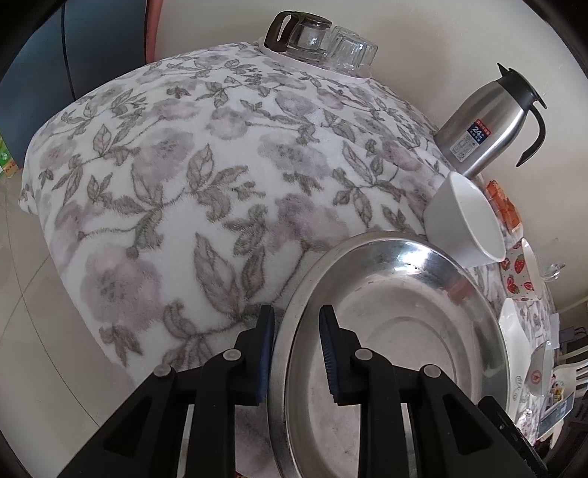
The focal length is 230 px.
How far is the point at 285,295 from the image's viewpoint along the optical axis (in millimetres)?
159

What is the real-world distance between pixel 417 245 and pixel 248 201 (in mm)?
143

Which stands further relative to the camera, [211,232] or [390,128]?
[390,128]

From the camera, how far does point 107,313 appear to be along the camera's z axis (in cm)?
11.3

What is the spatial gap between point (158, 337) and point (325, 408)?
115mm

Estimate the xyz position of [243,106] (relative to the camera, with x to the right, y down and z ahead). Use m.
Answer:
(-0.062, -0.165, 0.245)

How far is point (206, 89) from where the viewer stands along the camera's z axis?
248mm

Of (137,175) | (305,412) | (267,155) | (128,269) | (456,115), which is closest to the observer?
(305,412)

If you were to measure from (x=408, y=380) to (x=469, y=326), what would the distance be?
0.169 m

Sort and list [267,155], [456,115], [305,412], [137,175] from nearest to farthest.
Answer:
[305,412]
[137,175]
[267,155]
[456,115]

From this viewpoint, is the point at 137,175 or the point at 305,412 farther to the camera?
the point at 137,175

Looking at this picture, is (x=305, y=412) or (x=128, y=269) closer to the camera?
(x=305, y=412)

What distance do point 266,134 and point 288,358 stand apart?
0.711 ft

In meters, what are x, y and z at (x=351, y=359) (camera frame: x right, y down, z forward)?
(0.021, 0.045, 0.075)

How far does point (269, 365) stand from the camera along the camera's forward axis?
0.090 meters

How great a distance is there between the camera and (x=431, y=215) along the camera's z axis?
0.228 m

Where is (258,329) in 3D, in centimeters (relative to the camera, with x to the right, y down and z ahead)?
(-1.6, 4.0, 9.5)

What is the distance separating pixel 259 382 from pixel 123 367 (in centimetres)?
11.2

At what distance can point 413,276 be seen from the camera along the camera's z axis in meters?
0.176

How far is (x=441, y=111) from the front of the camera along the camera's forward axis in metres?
0.439

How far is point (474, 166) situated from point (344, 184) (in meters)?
0.345

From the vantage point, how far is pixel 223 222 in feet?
0.558

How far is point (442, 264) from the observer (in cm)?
17.3
